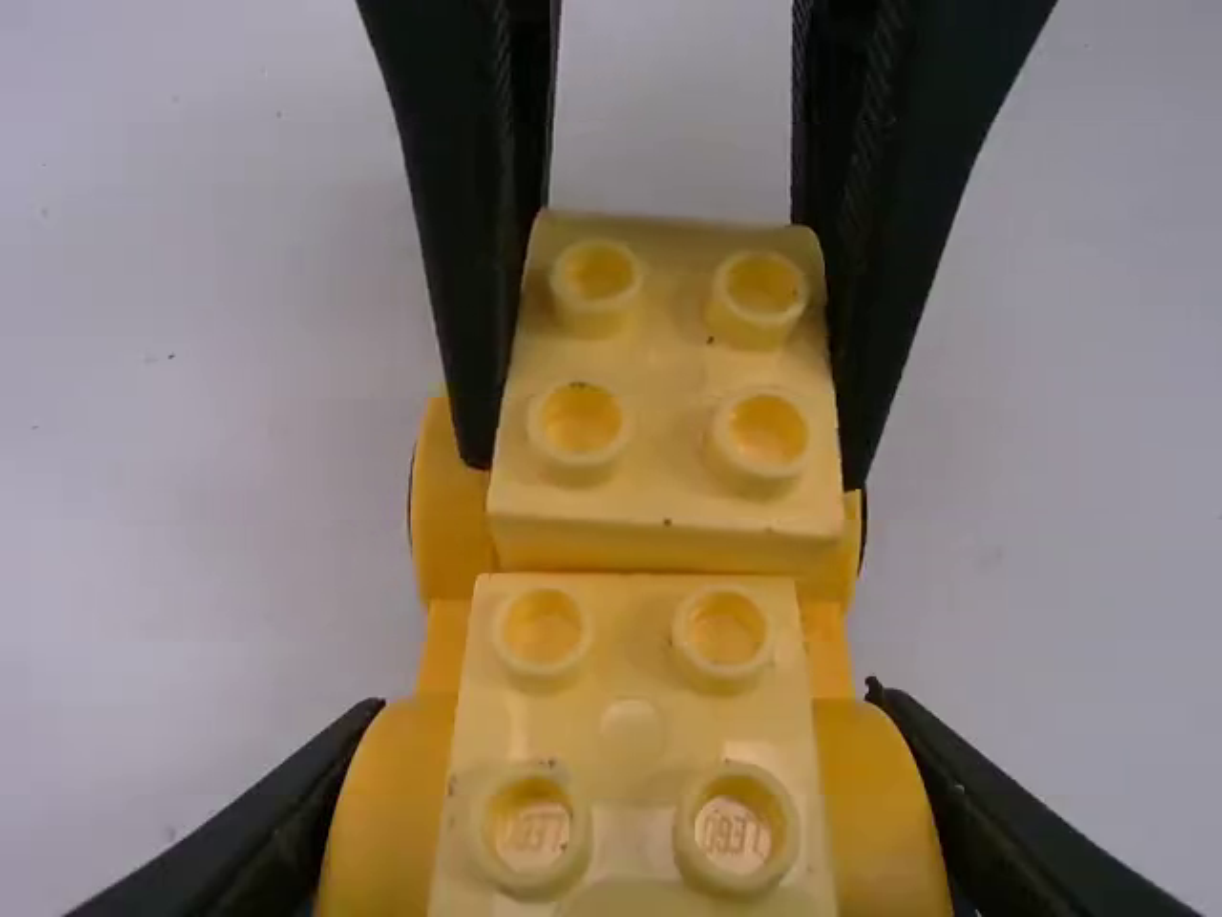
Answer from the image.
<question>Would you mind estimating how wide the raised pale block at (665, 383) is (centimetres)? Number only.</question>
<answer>3.2</answer>
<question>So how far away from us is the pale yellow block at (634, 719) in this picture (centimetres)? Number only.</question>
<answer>6.2</answer>
